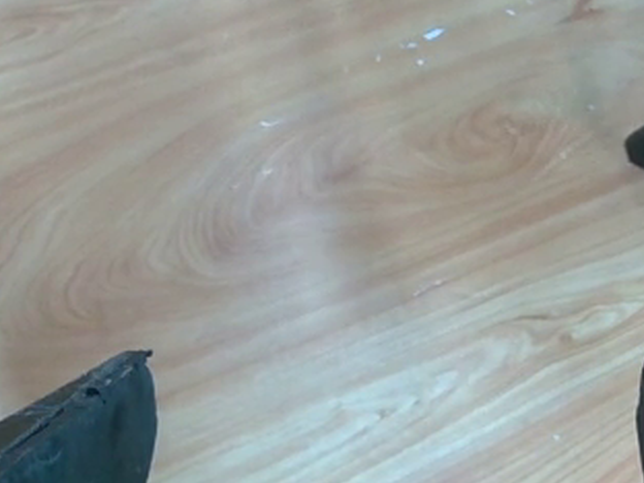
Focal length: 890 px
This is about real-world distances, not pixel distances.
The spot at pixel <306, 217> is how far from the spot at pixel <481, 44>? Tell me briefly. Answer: Close to 4.2 inches.
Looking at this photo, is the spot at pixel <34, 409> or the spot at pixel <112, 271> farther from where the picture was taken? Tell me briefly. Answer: The spot at pixel <112, 271>.
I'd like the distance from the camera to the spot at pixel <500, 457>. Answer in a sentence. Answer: It's roughly 14.0 inches from the lens.
